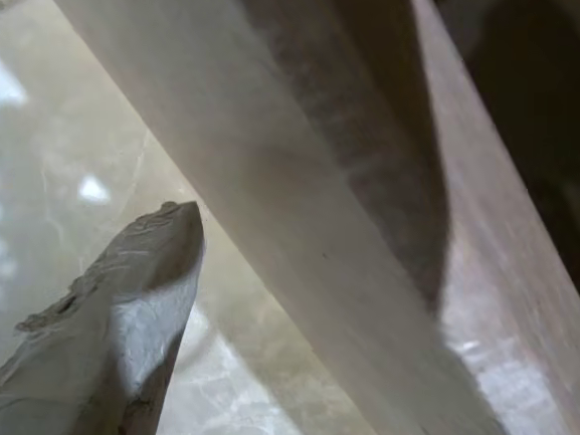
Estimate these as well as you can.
| distance the surface at [133, 174] to the surface at [60, 109] | 6.0cm |
| the surface at [34, 68] distance from viewpoint | 45.7cm |
| viewer distance to the surface at [51, 155] | 46.7cm |
| measured distance the surface at [24, 77] to the surface at [263, 341] | 24.4cm |
